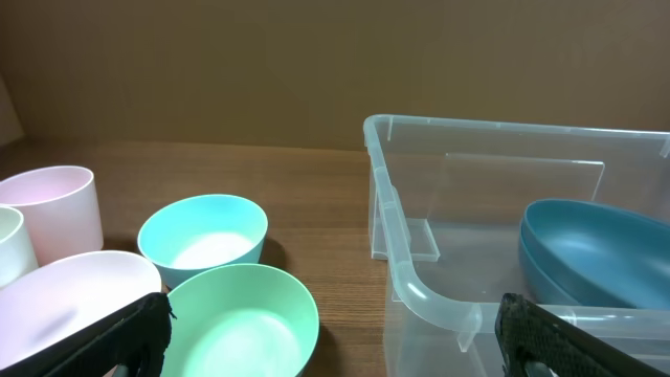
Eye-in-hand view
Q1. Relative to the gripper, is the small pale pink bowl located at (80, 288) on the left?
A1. Yep

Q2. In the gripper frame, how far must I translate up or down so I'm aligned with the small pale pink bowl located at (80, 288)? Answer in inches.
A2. 5 inches down

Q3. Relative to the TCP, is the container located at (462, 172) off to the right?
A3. Yep

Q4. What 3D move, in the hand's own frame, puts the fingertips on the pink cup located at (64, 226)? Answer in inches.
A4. 10 inches left / 4 inches down / 7 inches forward

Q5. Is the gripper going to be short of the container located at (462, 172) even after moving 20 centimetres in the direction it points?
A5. Yep

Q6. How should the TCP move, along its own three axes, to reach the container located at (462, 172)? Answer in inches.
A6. 6 inches right / 3 inches down / 12 inches forward

